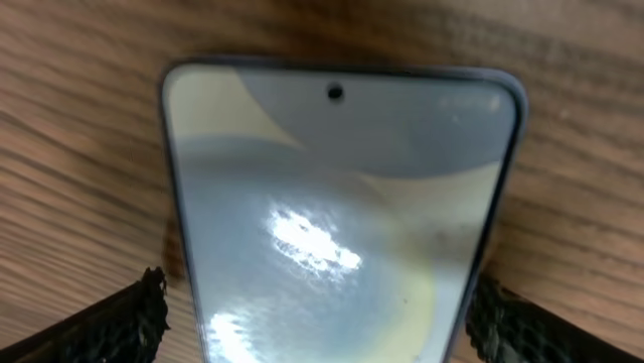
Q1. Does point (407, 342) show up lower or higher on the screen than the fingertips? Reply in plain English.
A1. Point (407, 342) is lower in the shot.

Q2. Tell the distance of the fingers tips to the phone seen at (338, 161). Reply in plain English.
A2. The gap between the jaw tips and the phone seen at (338, 161) is about 45 mm.

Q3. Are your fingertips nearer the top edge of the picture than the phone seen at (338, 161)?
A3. No.

